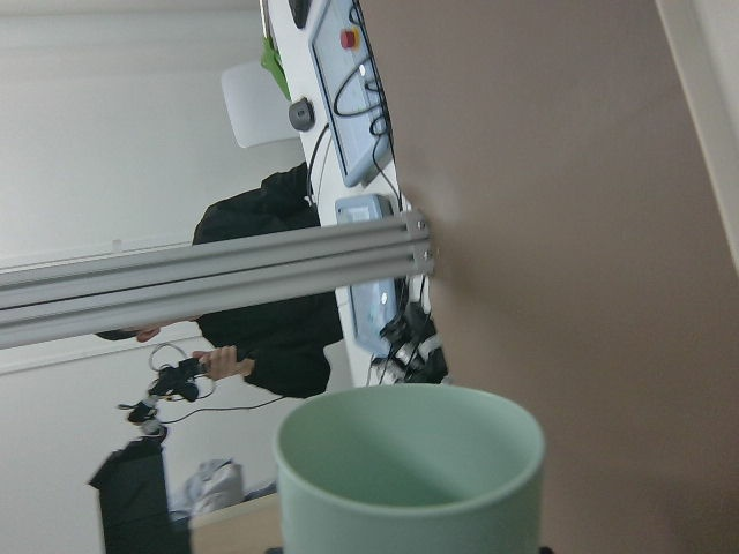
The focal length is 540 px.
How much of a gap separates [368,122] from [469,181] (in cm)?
37.8

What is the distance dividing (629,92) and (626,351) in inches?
6.37

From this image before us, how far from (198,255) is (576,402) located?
13.88 inches

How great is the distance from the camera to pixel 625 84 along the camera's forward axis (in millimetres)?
327

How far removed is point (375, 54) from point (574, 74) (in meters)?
0.345

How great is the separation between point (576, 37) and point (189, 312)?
0.392 m

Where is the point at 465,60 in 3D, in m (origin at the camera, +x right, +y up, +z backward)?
(0.086, 0.197, -0.481)

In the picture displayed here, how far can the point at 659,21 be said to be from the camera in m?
0.300

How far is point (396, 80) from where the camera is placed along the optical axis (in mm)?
612

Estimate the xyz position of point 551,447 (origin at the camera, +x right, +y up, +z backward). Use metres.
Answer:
(0.144, -0.132, -0.426)

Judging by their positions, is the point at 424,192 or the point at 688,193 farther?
the point at 424,192

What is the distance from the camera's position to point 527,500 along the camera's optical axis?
0.197m

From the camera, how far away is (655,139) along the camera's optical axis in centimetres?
31.1

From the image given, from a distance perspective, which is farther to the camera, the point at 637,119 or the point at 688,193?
the point at 637,119

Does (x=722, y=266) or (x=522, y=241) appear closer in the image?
(x=722, y=266)

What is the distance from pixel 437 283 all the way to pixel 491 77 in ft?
0.697

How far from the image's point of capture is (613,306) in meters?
0.355

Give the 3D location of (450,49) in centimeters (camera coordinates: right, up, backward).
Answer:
(7.6, 21.7, -50.3)

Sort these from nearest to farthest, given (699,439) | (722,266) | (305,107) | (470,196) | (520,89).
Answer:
1. (722,266)
2. (699,439)
3. (520,89)
4. (470,196)
5. (305,107)

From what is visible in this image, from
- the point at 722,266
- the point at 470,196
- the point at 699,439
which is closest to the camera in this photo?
the point at 722,266

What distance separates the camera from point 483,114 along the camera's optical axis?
46.5cm

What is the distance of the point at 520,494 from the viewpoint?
0.634 ft

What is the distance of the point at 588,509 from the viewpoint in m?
0.393
